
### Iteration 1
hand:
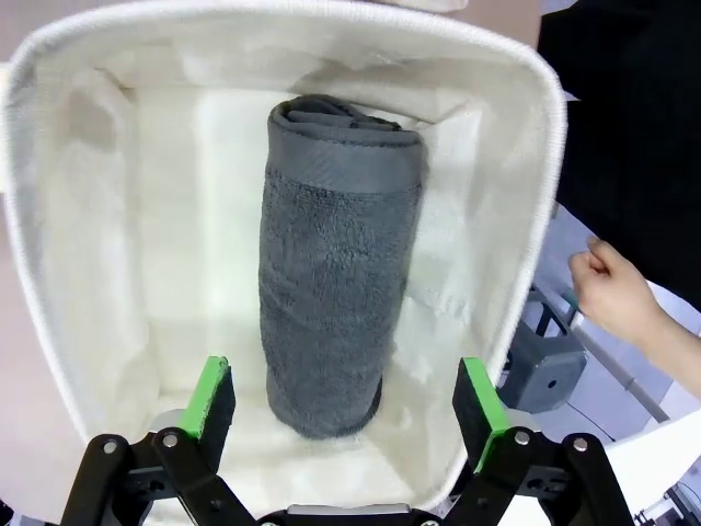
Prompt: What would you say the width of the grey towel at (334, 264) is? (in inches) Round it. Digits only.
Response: 3


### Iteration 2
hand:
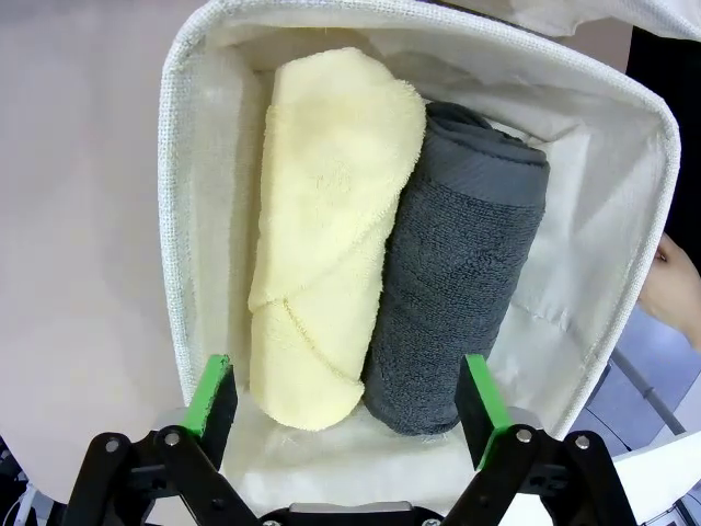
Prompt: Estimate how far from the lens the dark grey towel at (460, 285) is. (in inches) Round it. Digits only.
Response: 8

